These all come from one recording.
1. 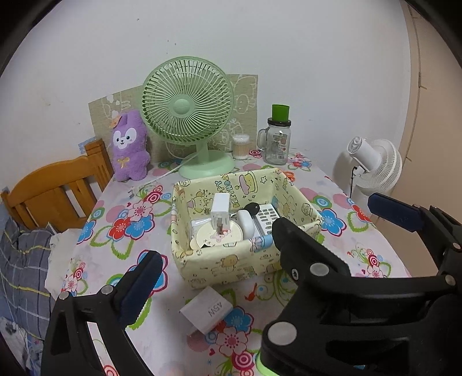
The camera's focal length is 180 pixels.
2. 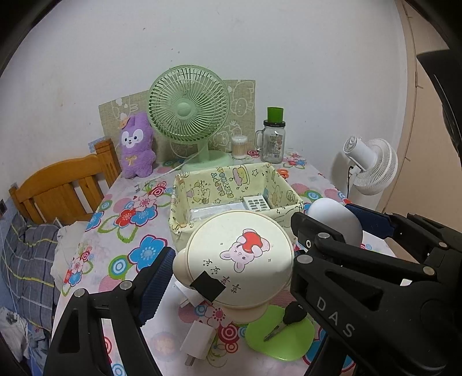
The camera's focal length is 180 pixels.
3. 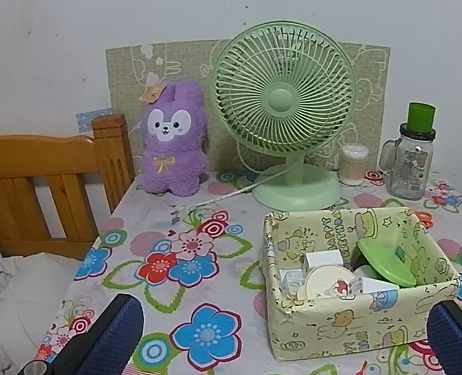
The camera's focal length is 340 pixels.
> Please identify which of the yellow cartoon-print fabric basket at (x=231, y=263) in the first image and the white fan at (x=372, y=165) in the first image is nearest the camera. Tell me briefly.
The yellow cartoon-print fabric basket is in front.
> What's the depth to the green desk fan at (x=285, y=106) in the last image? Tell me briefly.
It's 473 mm away.
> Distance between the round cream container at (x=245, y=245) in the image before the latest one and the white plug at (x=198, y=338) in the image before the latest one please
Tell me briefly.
~143 mm
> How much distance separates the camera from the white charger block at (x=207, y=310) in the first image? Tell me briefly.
About 196 mm from the camera.
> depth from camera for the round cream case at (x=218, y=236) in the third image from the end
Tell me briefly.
Somewhere near 266 mm.
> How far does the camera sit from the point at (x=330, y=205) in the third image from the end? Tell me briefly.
About 387 mm from the camera.
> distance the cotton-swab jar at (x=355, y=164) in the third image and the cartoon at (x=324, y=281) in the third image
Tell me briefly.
Around 364 mm.
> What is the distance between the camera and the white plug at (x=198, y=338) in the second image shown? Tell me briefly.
That's 157 mm.
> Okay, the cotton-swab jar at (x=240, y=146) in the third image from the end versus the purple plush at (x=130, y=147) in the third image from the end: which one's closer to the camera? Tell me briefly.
The purple plush, by the look of it.
